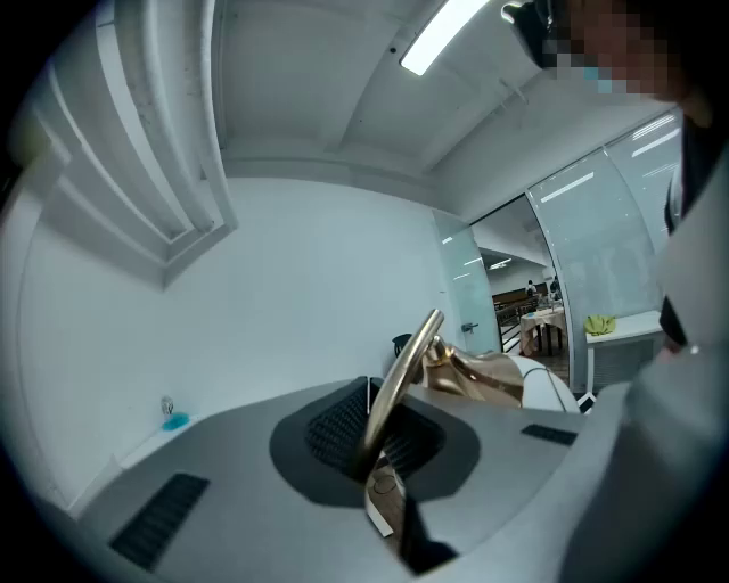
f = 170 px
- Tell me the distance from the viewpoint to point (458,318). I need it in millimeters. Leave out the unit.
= 1698
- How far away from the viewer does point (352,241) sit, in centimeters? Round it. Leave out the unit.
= 136
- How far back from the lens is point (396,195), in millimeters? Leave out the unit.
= 1994
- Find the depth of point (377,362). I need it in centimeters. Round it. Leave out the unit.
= 123
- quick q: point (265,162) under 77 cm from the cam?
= No
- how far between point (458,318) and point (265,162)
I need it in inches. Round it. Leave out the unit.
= 101
